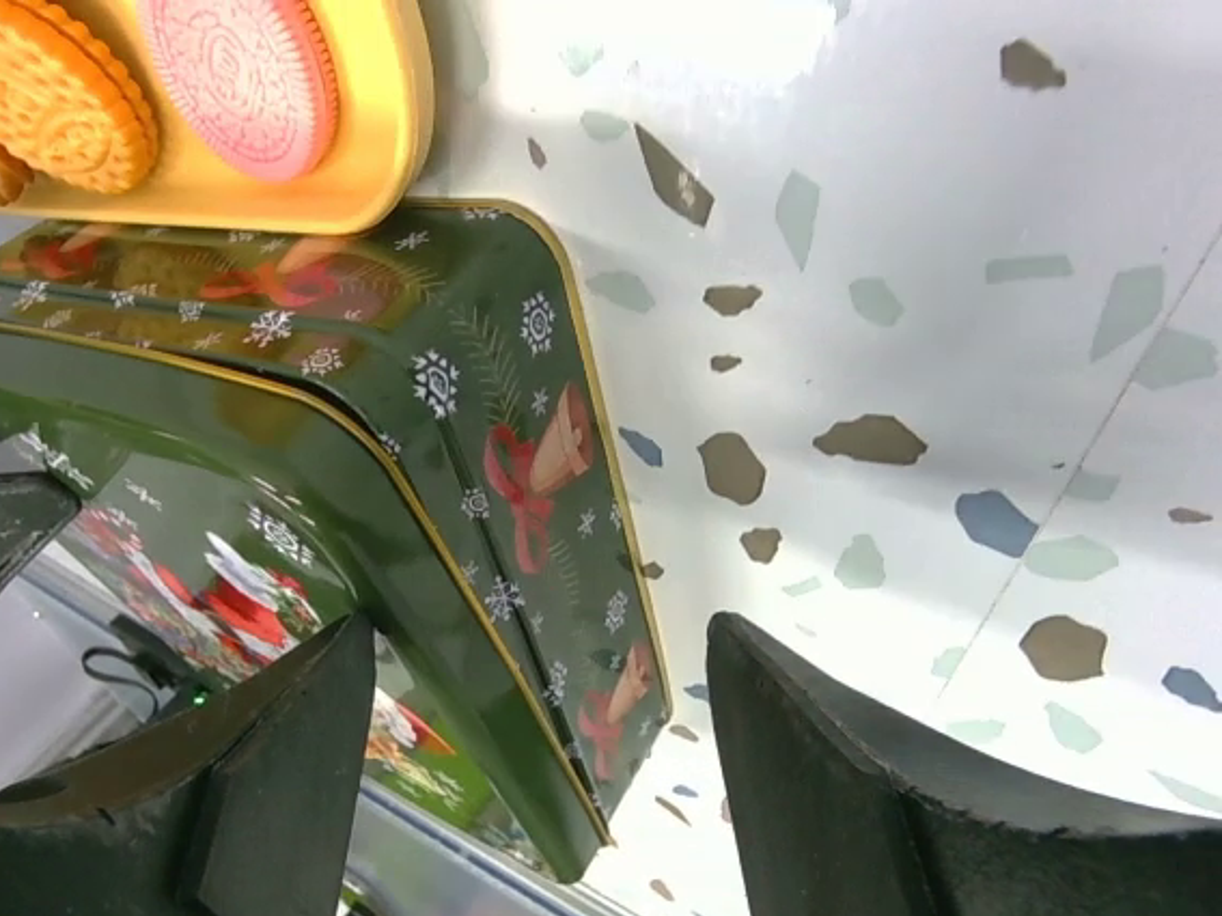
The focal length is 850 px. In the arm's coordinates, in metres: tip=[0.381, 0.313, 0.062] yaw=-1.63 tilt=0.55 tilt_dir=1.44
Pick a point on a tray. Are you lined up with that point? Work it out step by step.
Tray: pixel (360, 151)
Where the gripper would land: (674, 454)
Error right in the picture ≈ -0.069 m
Error up in the picture ≈ 0.051 m
Picture right, in the arm's axes = (cos(yaw), sin(yaw)) = (cos(-1.63), sin(-1.63)) = (-0.059, -0.998)
Picture up, in the arm's axes = (-sin(yaw), cos(yaw)) = (0.998, -0.059)
Move = error right × picture right + error up × picture up = -0.069 × (-0.059, -0.998) + 0.051 × (0.998, -0.059) = (0.055, 0.066) m
New position = tip + move = (0.381, 0.313) + (0.055, 0.066) = (0.436, 0.379) m
Length of the move = √(0.055² + 0.066²) = 0.086 m
Lined up (within 0.02 m)? 0.086 ≥ 0.02, so no
